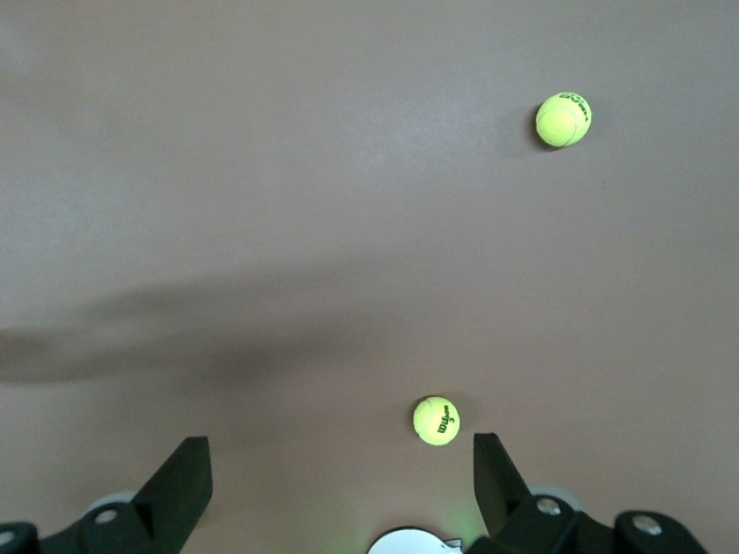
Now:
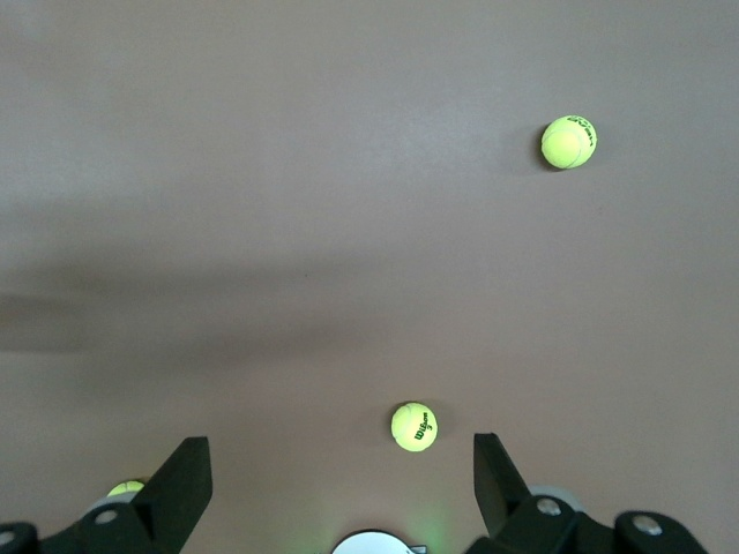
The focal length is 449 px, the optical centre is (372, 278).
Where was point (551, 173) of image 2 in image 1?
[549, 153]
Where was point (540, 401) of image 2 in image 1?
[561, 383]
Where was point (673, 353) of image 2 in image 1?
[693, 322]
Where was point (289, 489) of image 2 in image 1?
[318, 494]
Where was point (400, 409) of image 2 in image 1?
[420, 404]
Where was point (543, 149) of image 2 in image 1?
[538, 129]
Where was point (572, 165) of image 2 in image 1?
[569, 142]
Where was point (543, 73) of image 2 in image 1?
[530, 53]
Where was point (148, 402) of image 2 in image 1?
[171, 420]
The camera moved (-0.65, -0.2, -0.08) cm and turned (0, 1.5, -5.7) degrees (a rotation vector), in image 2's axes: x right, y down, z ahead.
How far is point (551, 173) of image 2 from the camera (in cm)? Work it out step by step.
Same point in image 1: (549, 153)
Lens distortion: small
Corrected for the turn = (549, 153) rotated by (0, -1.5, 5.7) degrees = (547, 172)
Parallax in x = 547 - 551 = -4 px, too small to triangulate
Depth by eye ≈ 62.4 cm
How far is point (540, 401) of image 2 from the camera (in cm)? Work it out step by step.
Same point in image 1: (561, 383)
Lens distortion: small
Corrected for the turn = (561, 383) rotated by (0, -1.5, 5.7) degrees = (536, 399)
Parallax in x = 536 - 540 = -4 px, too small to triangulate
Depth by eye ≈ 69.5 cm
